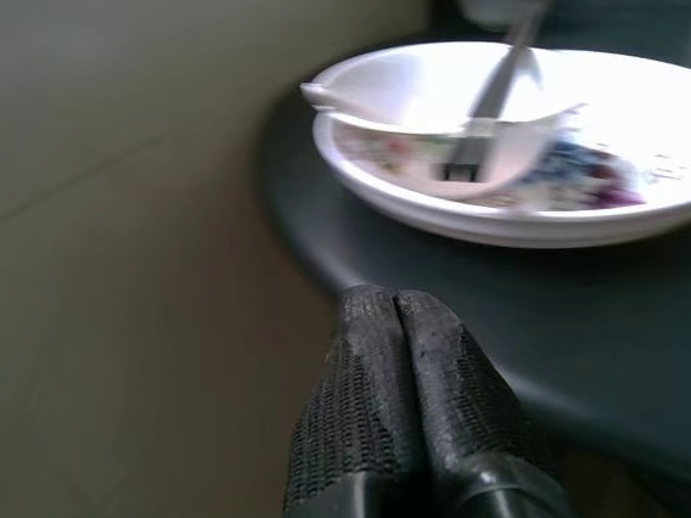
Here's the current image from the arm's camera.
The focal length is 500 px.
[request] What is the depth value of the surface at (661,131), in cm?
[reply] The depth is 27.1 centimetres.
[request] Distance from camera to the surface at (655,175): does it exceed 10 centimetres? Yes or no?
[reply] yes
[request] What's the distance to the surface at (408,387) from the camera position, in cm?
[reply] It's roughly 6.6 centimetres from the lens.
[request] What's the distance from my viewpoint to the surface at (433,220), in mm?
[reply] Approximately 202 millimetres.
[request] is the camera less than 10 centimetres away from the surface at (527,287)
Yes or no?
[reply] no
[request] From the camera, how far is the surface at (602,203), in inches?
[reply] Looks like 9.2 inches.
